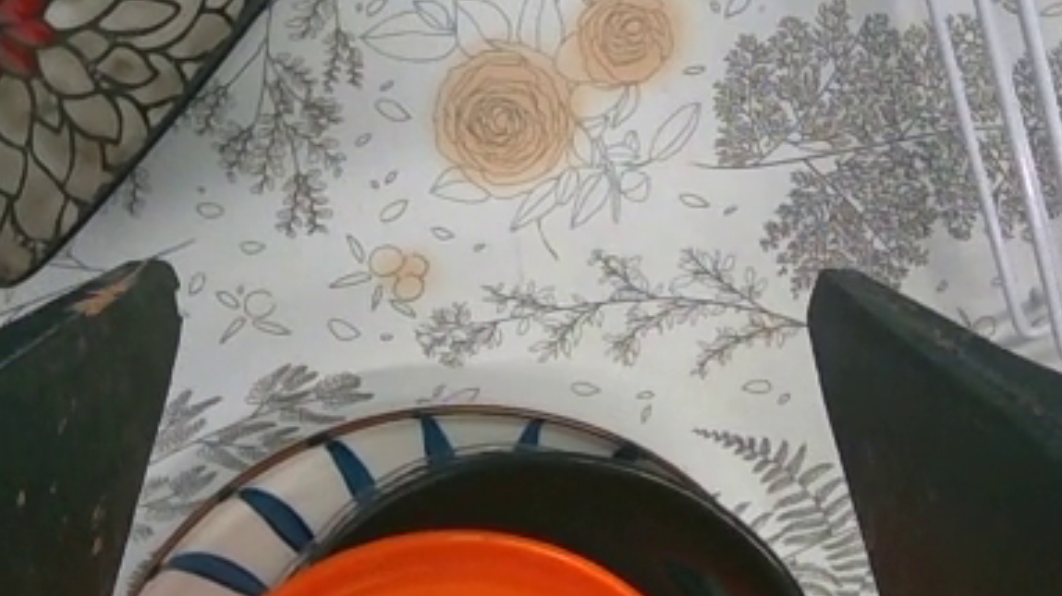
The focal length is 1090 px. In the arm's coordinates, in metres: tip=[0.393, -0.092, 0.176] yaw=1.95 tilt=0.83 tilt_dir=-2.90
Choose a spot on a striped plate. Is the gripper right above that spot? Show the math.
Striped plate: pixel (206, 522)
Spot straight below the gripper: (419, 193)
Gap right in the picture ≈ -0.058 m
Gap up in the picture ≈ -0.087 m
Picture right, in the arm's axes = (cos(yaw), sin(yaw)) = (cos(1.95), sin(1.95)) = (-0.370, 0.929)
Picture up, in the arm's axes = (-sin(yaw), cos(yaw)) = (-0.929, -0.370)
Move = gap right * picture right + gap up * picture up = -0.058 * (-0.370, 0.929) + (-0.087) * (-0.929, -0.370) = (0.102, -0.022) m
Goal = tip + move = (0.393, -0.092) + (0.102, -0.022) = (0.495, -0.114) m
Distance to move = sqrt(0.102^2 + (-0.022)^2) = 0.104 m
Lined up (within 0.02 m)? 0.104 >= 0.02, so no
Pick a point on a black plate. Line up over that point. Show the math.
Black plate: pixel (761, 591)
Spot straight below the gripper: (419, 193)
Gap right in the picture ≈ 0.083 m
Gap up in the picture ≈ -0.098 m
Picture right, in the arm's axes = (cos(yaw), sin(yaw)) = (cos(1.95), sin(1.95)) = (-0.370, 0.929)
Picture up, in the arm's axes = (-sin(yaw), cos(yaw)) = (-0.929, -0.370)
Move = gap right * picture right + gap up * picture up = 0.083 * (-0.370, 0.929) + (-0.098) * (-0.929, -0.370) = (0.060, 0.113) m
Goal = tip + move = (0.393, -0.092) + (0.060, 0.113) = (0.453, 0.021) m
Distance to move = sqrt(0.060^2 + 0.113^2) = 0.128 m
Lined up already (within 0.02 m)? 0.128 >= 0.02, so no
